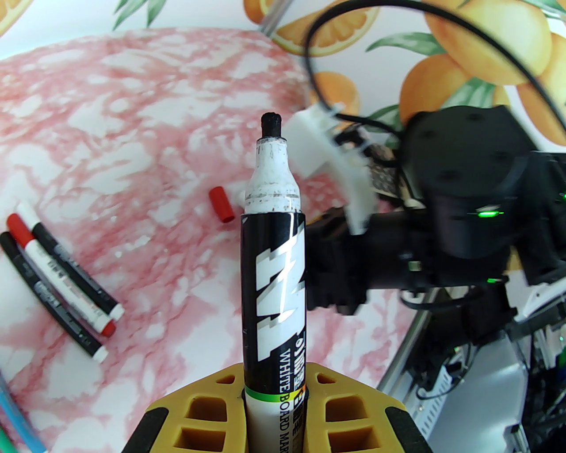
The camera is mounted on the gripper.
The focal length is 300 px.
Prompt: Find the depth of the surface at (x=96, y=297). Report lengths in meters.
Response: 0.200 m

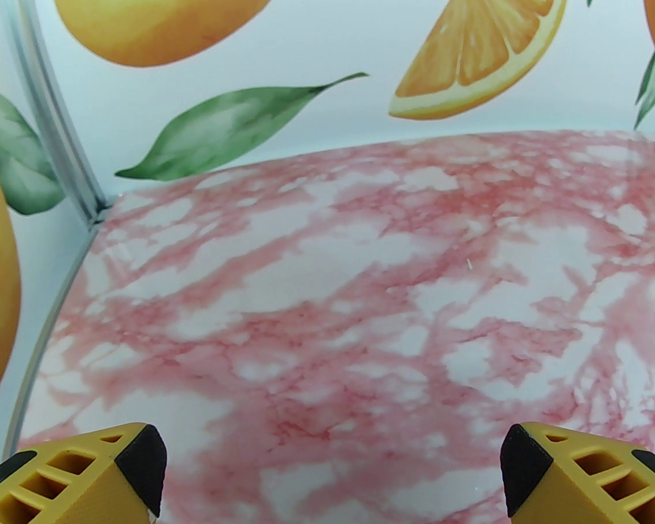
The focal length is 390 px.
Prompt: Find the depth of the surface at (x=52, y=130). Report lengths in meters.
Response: 0.343 m

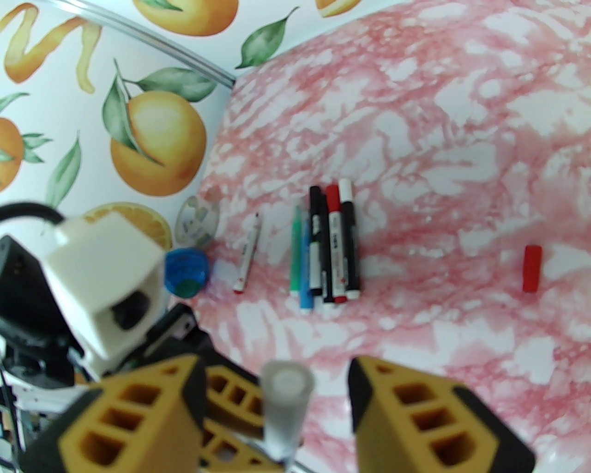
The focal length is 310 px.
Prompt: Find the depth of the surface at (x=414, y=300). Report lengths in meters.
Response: 0.269 m

